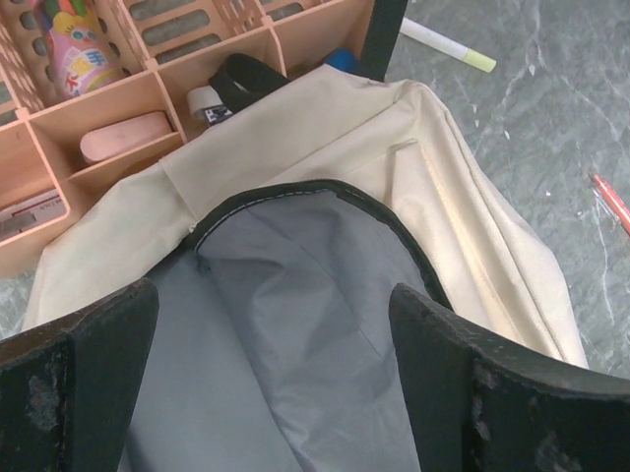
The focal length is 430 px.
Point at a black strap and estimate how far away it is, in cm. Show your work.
Pixel: (245, 81)
Endpoints: (218, 94), (266, 64)
Span in the image = √((266 − 218)² + (94 − 64)²) = 57 px
Physical span ≈ 3.8 cm
Distance = focal length × physical span / span in the image = 430 × 3.8 / 57 = 28.7 cm
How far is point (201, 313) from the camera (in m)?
0.301
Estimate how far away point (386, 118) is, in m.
0.302
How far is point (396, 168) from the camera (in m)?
0.297
